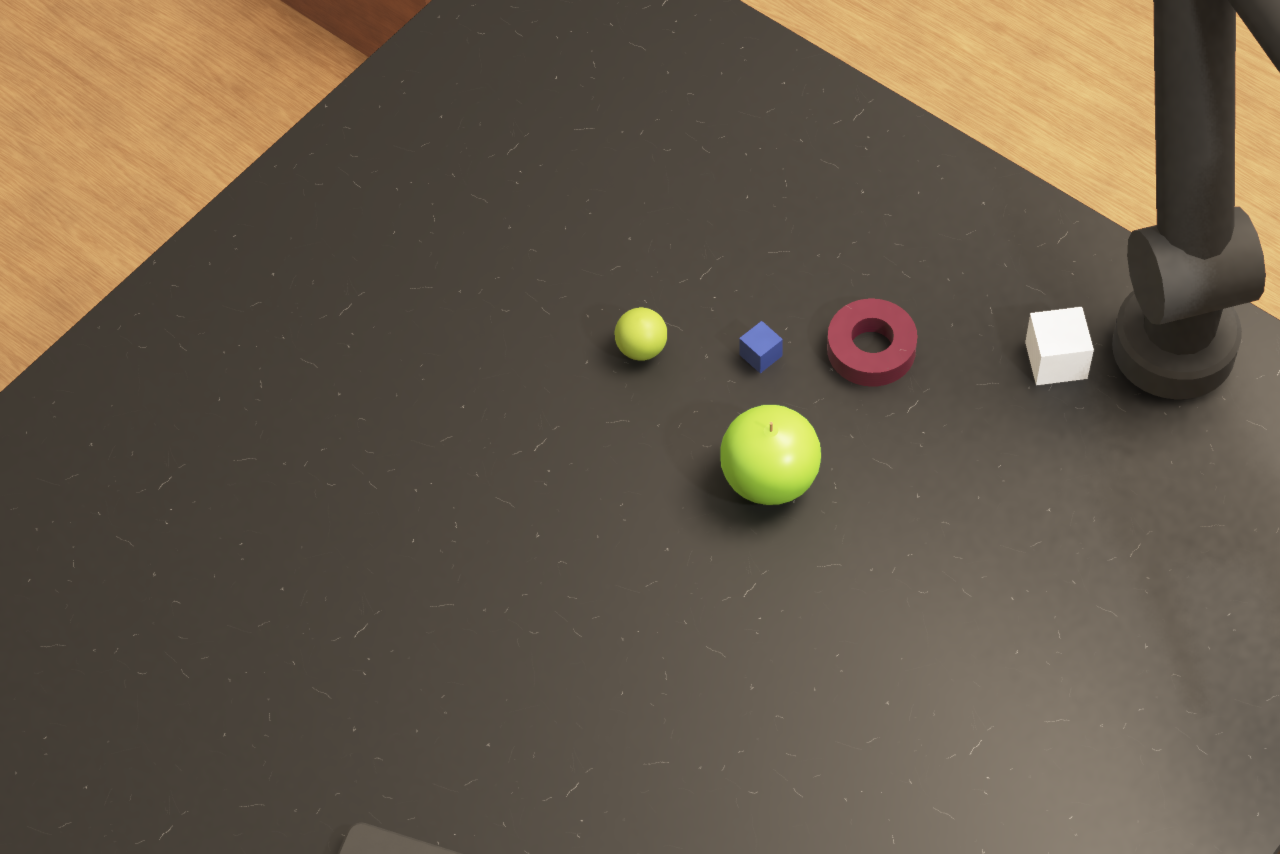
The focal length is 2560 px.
- more distant: pixel column 685, row 625 or pixel column 1276, row 311: pixel column 1276, row 311
- depth at the ball at column 641, row 334: 1.9 m
- real distance the ball at column 641, row 334 to the cube at column 760, row 347: 0.1 m
- the cube at column 760, row 347 depth: 1.9 m
- pixel column 403, row 836 distance to camera: 1.7 m
- pixel column 1099, row 618 observed depth: 1.8 m
- pixel column 299, row 767 depth value: 1.8 m
